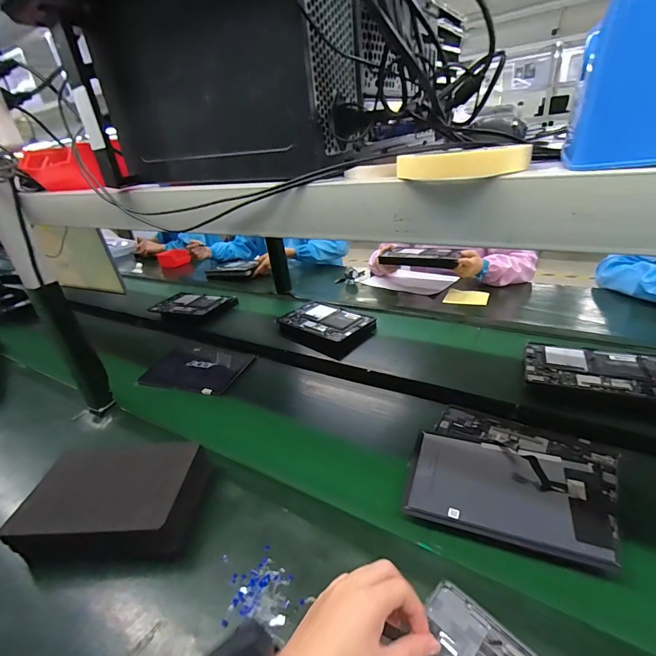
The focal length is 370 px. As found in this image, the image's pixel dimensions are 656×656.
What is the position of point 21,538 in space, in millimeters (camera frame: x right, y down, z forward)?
(-433, 298, 525)

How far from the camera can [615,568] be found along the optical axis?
0.420 m

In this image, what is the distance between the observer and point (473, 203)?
0.265 metres

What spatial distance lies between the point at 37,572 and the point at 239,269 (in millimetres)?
1151

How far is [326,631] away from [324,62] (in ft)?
1.514

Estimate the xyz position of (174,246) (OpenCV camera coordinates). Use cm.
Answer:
(-80.4, -42.6, 193.8)

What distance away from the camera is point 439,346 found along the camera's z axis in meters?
0.901

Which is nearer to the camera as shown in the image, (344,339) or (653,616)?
(653,616)

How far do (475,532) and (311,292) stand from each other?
111.5cm

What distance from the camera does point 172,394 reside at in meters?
0.873

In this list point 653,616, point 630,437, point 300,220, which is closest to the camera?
point 300,220

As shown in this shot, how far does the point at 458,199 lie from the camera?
0.270m

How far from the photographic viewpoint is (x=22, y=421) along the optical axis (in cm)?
98.7

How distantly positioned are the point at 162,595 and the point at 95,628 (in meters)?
0.087

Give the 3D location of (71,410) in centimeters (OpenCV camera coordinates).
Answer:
(-71.8, 23.1, 103.7)

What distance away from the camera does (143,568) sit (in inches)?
20.29

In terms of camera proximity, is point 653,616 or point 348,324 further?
point 348,324

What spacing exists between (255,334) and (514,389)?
0.890m

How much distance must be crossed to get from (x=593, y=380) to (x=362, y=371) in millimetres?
460

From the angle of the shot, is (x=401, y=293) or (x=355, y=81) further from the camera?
(x=401, y=293)

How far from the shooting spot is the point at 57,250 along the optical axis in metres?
1.103

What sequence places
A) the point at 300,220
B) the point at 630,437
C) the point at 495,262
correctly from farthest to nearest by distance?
the point at 495,262 → the point at 630,437 → the point at 300,220

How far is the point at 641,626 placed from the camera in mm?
390
